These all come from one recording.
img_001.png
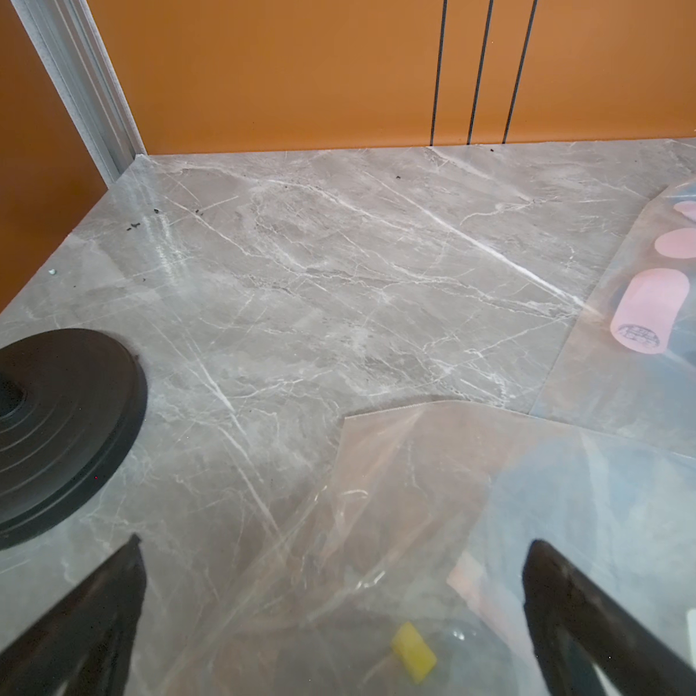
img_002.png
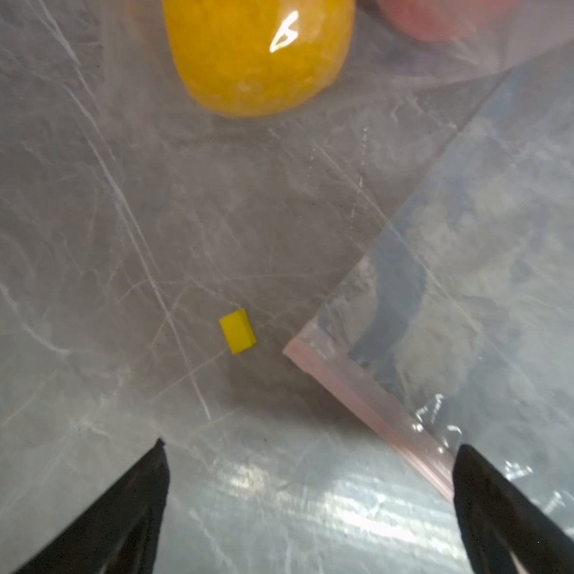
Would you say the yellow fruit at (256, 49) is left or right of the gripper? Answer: Looks like left.
